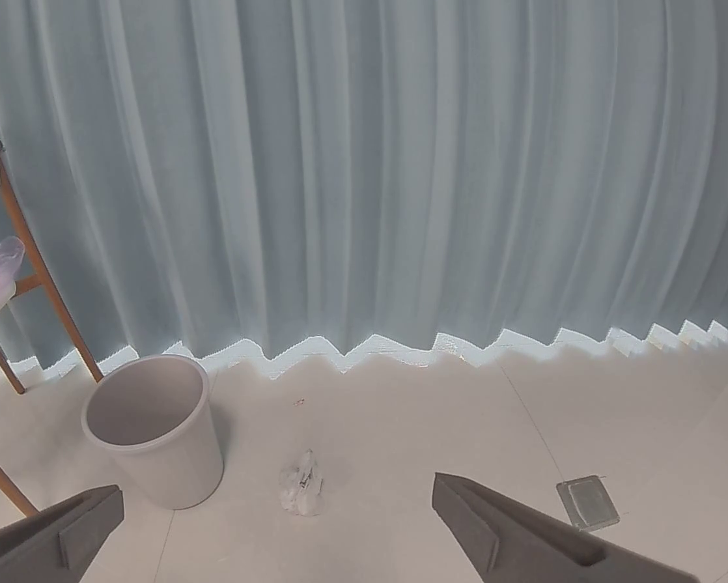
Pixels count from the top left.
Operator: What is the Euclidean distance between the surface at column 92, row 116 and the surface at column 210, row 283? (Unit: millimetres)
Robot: 499 mm
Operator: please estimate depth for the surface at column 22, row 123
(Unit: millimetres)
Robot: 499 mm
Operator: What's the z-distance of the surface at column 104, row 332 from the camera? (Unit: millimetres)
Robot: 729 mm
